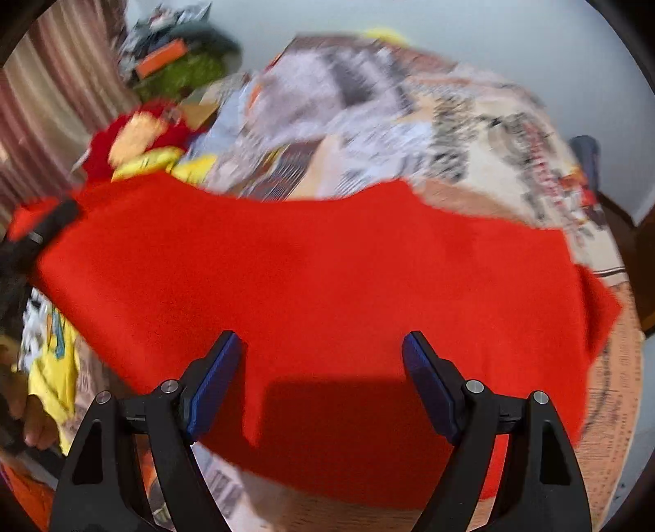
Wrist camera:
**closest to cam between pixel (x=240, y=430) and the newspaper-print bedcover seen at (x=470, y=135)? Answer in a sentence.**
The nearer one is pixel (x=240, y=430).

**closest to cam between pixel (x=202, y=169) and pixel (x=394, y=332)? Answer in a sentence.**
The nearer one is pixel (x=394, y=332).

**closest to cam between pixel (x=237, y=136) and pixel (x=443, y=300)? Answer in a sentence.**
The nearer one is pixel (x=443, y=300).

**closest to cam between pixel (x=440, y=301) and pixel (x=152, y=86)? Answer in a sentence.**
The nearer one is pixel (x=440, y=301).

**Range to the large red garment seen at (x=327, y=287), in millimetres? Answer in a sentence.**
It's 133 millimeters away.

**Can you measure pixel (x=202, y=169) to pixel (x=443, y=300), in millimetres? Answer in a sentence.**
The distance is about 431 millimeters.

